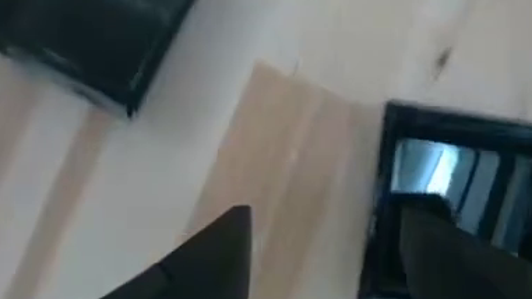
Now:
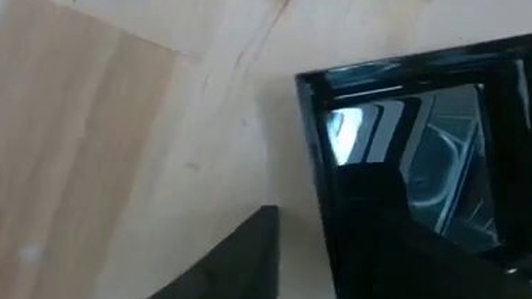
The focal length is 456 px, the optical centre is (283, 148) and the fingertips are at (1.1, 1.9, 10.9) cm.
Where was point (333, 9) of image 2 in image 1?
[474, 76]
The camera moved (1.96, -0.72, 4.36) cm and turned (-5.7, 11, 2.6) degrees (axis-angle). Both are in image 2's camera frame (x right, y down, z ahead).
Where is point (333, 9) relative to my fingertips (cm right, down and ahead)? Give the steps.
Match in image 1: (474, 76)
Lens distortion: small
Corrected for the turn = (474, 76) rotated by (5.7, -11, -2.6) degrees = (376, 28)
Parallax in x = 376 − 333 = 43 px
Pixels from centre = 376 − 283 = 93 px
Depth = (focal length × move right − pixels from centre × move ahead) ÷ parallax = (456 × 1.96 − 93 × 4.36) ÷ 43 = (893.76 − 405.48) ÷ 43 = 488.28 ÷ 43 = 11.4 cm
Right of the camera = (x − centre x) × depth ÷ focal length = (333 − 283) × 11.4 ÷ 456 = 1.2 cm
Down from the camera = (y − centre y) × depth ÷ focal length = (9 − 148) × 11.4 ÷ 456 = -3.5 cm
Offset = (right, down, depth) − fingertips = (1.2, -3.5, 11.4) − (1.1, 1.9, 10.9) = (0.1, -5.4, 0.5) cm
If I closed now, would that point be between the fingertips? no
